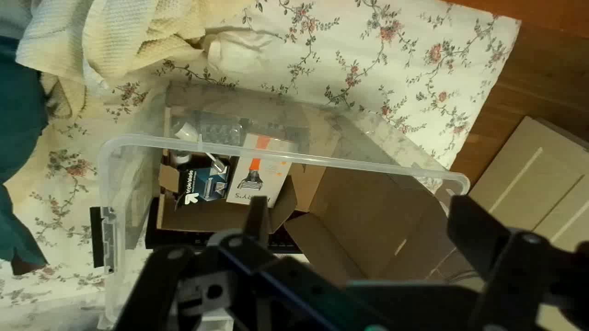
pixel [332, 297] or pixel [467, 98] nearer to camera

pixel [332, 297]

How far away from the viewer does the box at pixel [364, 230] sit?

~0.680 m

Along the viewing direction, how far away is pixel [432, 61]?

~0.714 m

